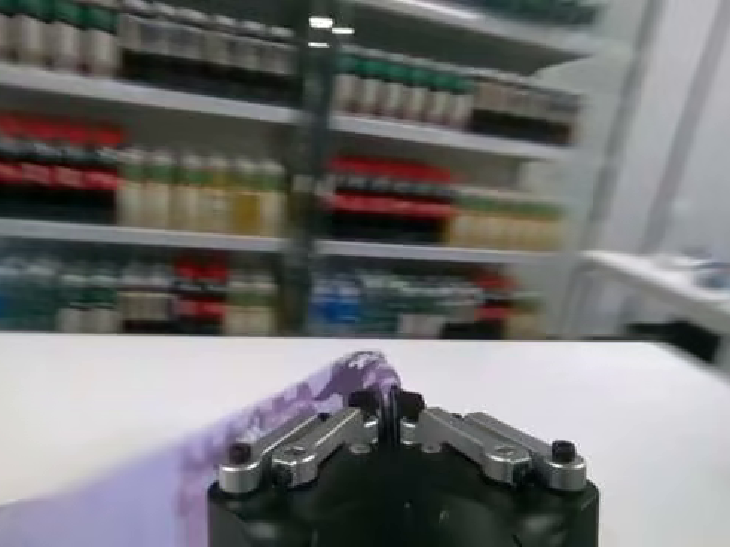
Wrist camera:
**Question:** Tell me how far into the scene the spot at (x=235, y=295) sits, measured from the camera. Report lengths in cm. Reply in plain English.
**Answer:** From the viewpoint of this photo, the spot at (x=235, y=295) is 141.8 cm away.

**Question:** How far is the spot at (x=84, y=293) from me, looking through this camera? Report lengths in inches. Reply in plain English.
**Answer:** From where the picture was taken, the spot at (x=84, y=293) is about 50.7 in away.

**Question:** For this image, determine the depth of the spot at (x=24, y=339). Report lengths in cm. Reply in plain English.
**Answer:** From the viewpoint of this photo, the spot at (x=24, y=339) is 54.3 cm away.

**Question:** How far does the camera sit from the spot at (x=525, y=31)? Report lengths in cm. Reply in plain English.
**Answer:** From where the picture was taken, the spot at (x=525, y=31) is about 149.3 cm away.

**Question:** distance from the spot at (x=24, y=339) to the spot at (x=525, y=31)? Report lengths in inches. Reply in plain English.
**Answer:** The spot at (x=24, y=339) and the spot at (x=525, y=31) sit about 60.1 in from each other.

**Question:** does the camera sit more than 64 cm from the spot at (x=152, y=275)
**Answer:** yes

